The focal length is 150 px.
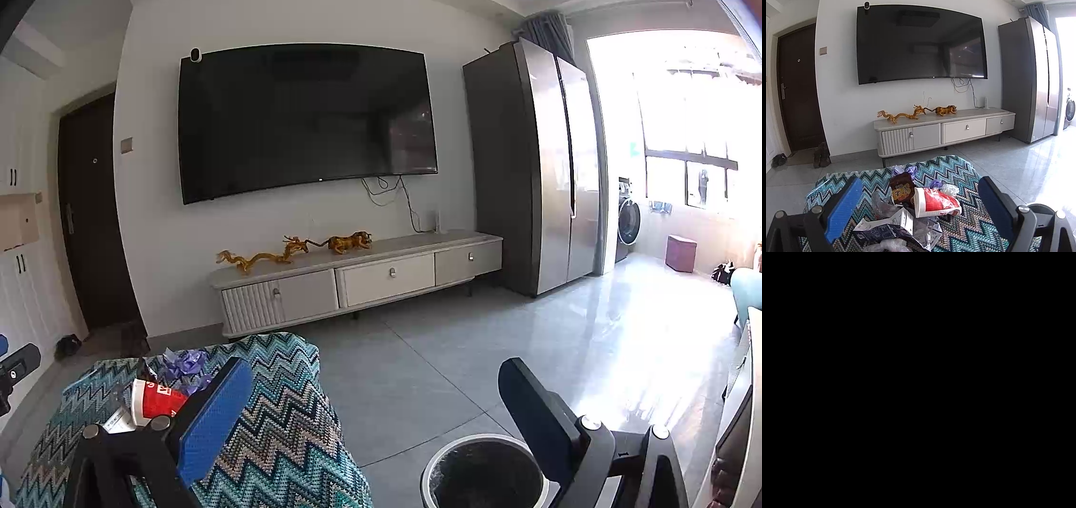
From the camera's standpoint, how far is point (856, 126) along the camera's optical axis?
1503 millimetres

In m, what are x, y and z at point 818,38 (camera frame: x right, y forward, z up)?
(-1.092, 1.143, 0.970)

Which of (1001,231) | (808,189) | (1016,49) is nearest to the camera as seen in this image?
(1001,231)

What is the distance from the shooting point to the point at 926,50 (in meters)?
1.488

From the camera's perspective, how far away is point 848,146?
5.028 feet

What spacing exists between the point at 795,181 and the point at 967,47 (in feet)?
8.252

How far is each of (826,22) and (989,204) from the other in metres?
1.917

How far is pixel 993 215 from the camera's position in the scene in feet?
0.242

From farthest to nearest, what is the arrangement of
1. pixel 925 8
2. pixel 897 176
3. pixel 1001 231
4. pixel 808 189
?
1. pixel 925 8
2. pixel 808 189
3. pixel 897 176
4. pixel 1001 231

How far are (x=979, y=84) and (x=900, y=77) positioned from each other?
3.506 ft

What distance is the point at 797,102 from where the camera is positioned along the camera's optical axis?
1685 millimetres

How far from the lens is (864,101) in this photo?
1.460 metres

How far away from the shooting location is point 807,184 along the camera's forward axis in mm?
1108

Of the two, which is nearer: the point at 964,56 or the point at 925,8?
the point at 925,8

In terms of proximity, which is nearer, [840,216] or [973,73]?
[840,216]

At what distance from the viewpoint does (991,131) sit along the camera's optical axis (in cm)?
175.2

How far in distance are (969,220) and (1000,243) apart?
0.329ft

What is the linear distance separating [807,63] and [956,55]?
2.081 m

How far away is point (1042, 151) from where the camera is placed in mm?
1455

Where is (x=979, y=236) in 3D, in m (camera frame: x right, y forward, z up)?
(0.131, 0.248, -0.240)

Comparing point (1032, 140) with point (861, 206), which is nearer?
point (861, 206)

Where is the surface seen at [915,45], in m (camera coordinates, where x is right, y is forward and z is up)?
(-0.058, 1.439, 0.850)

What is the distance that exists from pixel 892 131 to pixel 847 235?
1122mm
